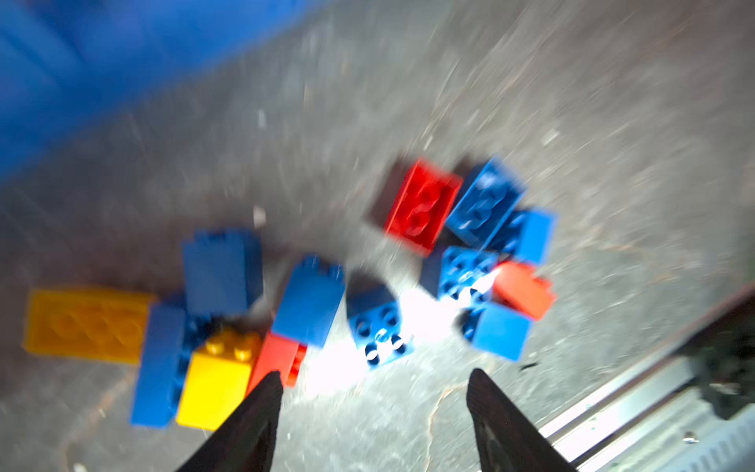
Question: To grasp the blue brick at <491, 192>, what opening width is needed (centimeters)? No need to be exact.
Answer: 4 centimeters, roughly.

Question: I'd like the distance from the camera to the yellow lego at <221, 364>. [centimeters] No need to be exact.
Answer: It's roughly 15 centimeters from the lens.

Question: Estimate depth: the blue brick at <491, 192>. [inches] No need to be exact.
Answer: Somewhere near 7 inches.

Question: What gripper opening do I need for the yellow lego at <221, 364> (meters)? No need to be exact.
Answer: I'd put it at 0.03 meters.

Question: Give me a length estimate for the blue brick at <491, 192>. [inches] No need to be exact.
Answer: 2 inches.

